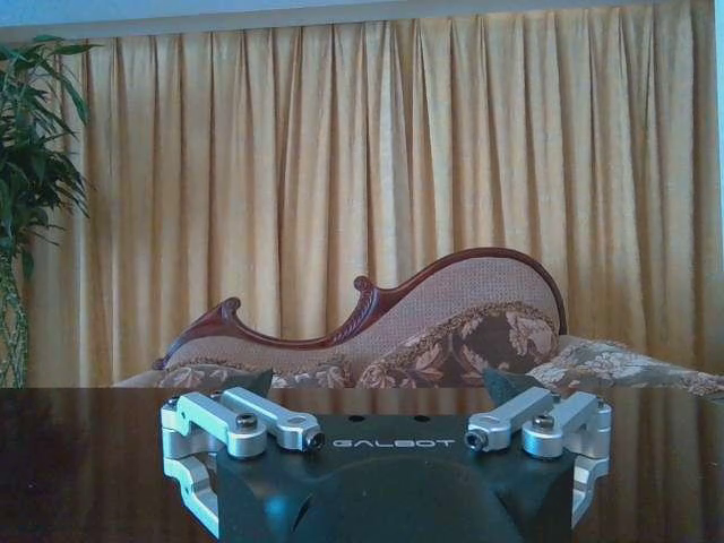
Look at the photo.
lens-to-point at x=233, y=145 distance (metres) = 2.45
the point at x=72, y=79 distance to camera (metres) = 2.46
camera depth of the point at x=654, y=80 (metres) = 2.31
